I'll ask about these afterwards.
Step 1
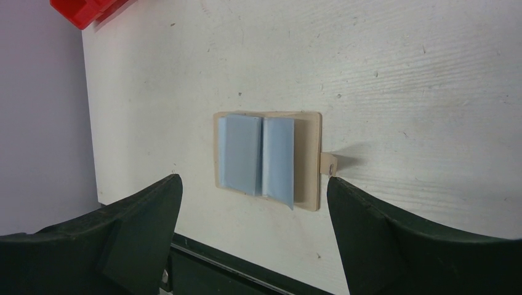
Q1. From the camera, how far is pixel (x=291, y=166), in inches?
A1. 11.2 inches

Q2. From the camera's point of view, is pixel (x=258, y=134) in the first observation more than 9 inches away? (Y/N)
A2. Y

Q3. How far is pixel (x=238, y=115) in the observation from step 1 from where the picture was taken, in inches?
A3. 13.3 inches

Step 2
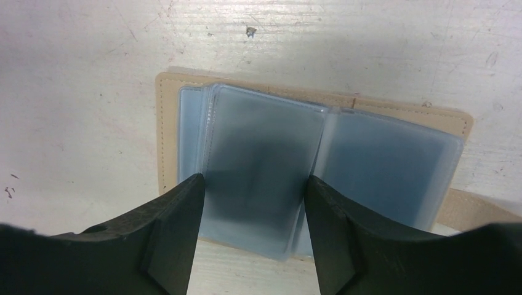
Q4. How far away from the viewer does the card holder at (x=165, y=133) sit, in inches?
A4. 6.1 inches

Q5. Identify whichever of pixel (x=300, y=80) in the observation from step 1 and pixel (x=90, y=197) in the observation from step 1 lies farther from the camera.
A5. Pixel (x=90, y=197) in the observation from step 1

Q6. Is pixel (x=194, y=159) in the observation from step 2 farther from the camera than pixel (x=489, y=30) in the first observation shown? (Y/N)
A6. N

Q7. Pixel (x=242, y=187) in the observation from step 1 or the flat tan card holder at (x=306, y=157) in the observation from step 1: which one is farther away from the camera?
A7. Pixel (x=242, y=187) in the observation from step 1

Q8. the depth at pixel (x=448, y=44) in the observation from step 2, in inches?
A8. 4.8 inches

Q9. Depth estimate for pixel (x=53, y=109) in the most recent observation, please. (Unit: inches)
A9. 6.3 inches

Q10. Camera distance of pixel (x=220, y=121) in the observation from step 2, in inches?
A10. 5.4 inches

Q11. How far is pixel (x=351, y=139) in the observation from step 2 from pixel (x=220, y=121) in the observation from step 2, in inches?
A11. 2.6 inches

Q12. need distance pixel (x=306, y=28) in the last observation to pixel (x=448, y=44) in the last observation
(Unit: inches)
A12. 2.6 inches

